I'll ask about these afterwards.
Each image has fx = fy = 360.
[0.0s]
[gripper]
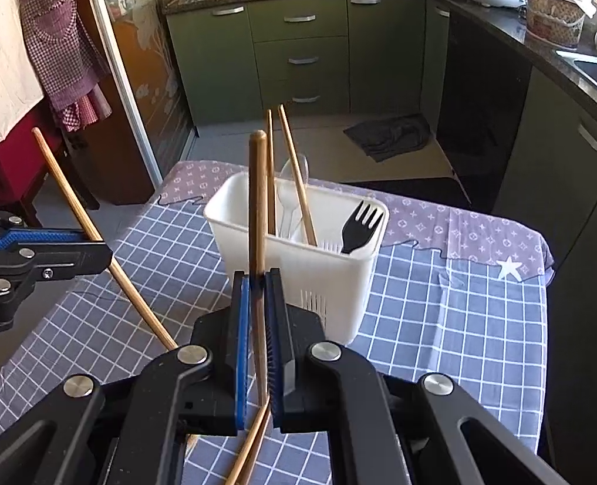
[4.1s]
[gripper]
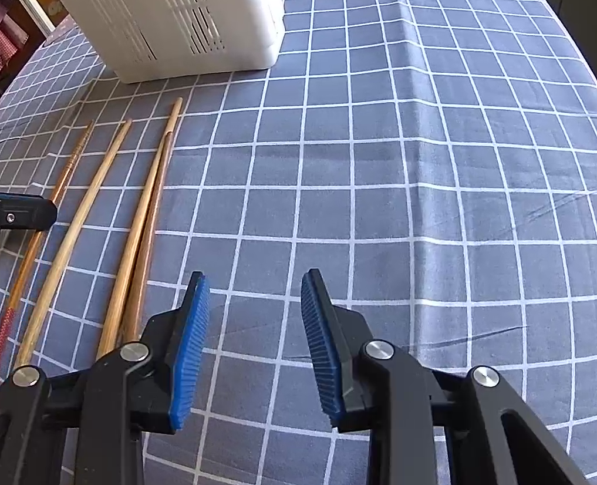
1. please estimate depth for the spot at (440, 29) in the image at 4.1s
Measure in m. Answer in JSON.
{"answer_m": 0.209}
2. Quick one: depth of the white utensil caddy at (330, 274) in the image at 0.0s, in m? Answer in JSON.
{"answer_m": 0.276}
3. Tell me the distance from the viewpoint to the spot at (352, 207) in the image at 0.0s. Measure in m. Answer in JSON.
{"answer_m": 0.301}
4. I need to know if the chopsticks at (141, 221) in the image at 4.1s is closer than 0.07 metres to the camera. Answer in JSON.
{"answer": false}
